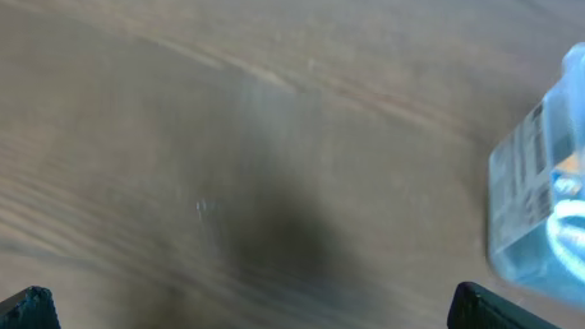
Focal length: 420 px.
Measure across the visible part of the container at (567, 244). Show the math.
Physical size ≈ 15.4 cm
Edges: (568, 54), (568, 301)
Apparent size = 301 − 54 = 247 px
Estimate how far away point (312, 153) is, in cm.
30.3
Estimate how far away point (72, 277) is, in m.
0.236
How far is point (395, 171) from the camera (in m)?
0.304
